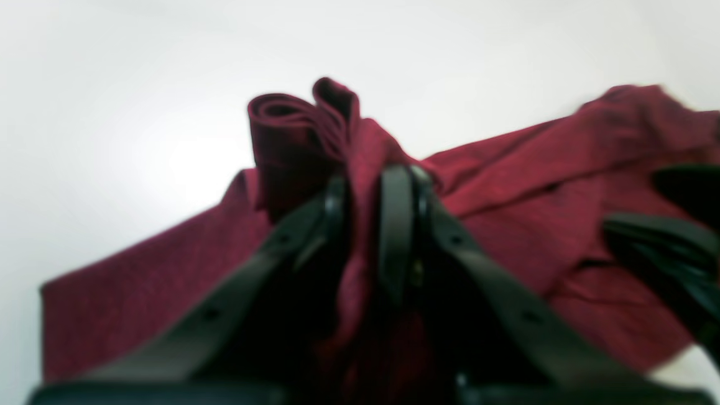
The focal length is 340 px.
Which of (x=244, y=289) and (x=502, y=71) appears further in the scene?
(x=502, y=71)

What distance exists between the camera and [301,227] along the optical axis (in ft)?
0.308

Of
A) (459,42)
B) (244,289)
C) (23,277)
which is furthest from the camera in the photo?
(459,42)

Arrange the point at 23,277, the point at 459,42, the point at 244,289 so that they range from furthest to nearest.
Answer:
the point at 459,42 → the point at 23,277 → the point at 244,289

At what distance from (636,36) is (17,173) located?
451 millimetres

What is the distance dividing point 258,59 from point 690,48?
0.345 meters

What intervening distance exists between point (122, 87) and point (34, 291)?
134 mm

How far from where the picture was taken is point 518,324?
0.197 feet

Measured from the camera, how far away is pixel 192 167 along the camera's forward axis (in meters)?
0.212

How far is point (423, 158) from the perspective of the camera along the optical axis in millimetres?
224

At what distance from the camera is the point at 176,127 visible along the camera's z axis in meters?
0.221

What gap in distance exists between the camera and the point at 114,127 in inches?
8.64

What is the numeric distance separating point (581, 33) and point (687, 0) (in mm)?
120

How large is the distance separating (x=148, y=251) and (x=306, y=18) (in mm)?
196

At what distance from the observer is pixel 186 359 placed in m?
0.053

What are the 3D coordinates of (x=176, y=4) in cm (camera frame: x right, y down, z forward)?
(-13.5, -14.7, 25.5)

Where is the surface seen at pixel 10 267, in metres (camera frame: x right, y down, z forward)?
(-0.194, 0.036, 0.190)

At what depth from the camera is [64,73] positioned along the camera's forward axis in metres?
0.232

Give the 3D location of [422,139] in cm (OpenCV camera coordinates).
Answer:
(4.3, -4.3, 23.1)

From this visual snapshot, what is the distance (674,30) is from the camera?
0.270m

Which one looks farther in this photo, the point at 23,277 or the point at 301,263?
the point at 23,277

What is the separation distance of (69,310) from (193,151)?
0.105 m

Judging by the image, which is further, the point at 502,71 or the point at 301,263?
the point at 502,71
